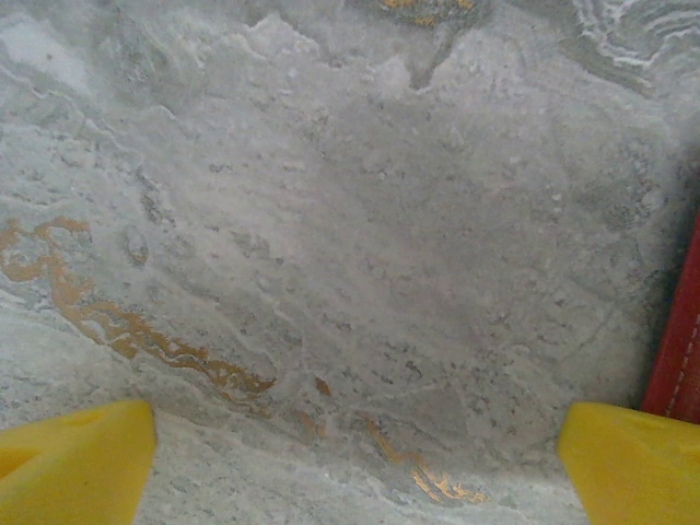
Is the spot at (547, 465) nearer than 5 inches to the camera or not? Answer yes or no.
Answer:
yes
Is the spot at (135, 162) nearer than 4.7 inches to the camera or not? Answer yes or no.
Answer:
yes
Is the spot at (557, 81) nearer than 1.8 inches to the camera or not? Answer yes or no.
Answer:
no
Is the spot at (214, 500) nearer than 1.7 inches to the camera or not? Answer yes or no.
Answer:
no
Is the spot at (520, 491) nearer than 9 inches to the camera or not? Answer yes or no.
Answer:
yes
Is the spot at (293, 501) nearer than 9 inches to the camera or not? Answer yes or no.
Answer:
yes
